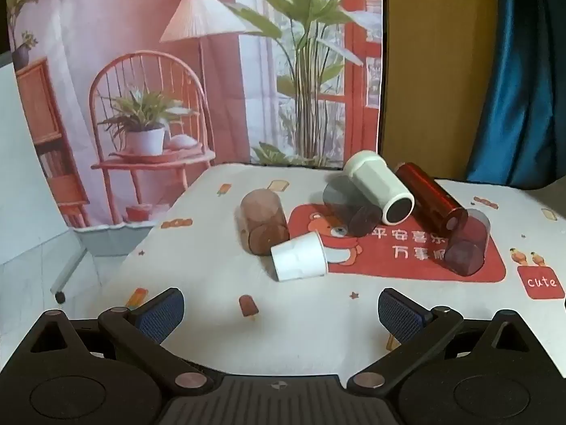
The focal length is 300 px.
Prompt: To get the tall white cup at pixel (380, 187) sliding away from the dark purple translucent cup at pixel (467, 243), which side of it do I hit, left or right, camera view?
Response: Right.

Prompt: After turning the printed photo 360 degrees, which side of the shiny red cup at pixel (433, 198) is the brown translucent cup at pixel (263, 222) on, left or right?
Response: Left.

Prompt: If the small white paper cup at pixel (300, 257) were knocked directly away from the shiny red cup at pixel (433, 198), would it slide toward the left or right edge of the picture?
Response: Left.

Prompt: Were this image turned on its side counterclockwise, would the brown translucent cup at pixel (263, 222) be shown above or below the dark purple translucent cup at pixel (467, 243)?
Response: Below.

